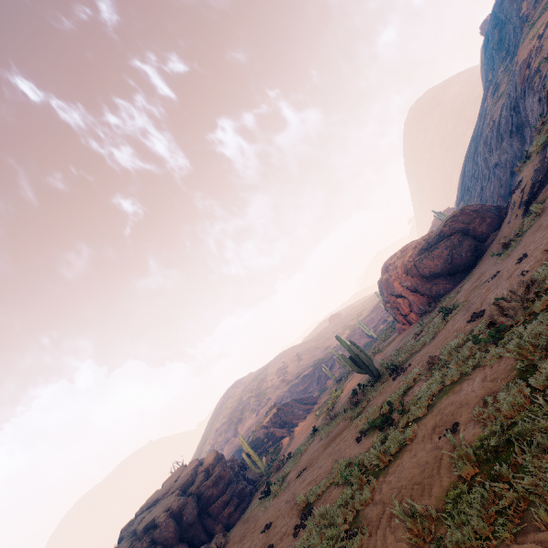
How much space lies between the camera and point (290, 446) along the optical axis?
25721 mm

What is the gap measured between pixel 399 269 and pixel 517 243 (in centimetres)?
987

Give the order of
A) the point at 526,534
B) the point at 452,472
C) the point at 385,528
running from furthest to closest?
1. the point at 385,528
2. the point at 452,472
3. the point at 526,534

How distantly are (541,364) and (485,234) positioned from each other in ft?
55.7

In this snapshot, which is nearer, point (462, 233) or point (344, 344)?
point (344, 344)

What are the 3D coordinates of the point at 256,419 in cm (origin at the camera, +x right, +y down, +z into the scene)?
(-358, 3044, 6232)

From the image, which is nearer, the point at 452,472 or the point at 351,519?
the point at 452,472

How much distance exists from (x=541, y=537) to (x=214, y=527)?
1939 cm

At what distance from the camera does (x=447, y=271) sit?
1943cm

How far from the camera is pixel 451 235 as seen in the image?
63.4 feet

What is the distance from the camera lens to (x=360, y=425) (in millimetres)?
10865

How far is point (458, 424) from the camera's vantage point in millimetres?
5309

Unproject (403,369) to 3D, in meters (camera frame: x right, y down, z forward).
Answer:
(5.44, 3.99, 12.35)

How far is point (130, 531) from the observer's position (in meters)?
18.7

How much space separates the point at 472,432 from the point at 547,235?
9066 mm

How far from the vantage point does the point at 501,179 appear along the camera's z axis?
35.2 meters

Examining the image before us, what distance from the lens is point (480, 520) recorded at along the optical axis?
3081 mm

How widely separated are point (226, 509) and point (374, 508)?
634 inches

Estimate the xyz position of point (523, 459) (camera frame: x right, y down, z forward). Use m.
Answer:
(2.89, 2.14, 3.43)

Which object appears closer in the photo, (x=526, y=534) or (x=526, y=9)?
(x=526, y=534)

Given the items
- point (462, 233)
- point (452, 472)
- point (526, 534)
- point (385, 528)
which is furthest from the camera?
point (462, 233)

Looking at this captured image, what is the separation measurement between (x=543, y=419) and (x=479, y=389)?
230 cm

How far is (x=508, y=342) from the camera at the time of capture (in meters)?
5.83
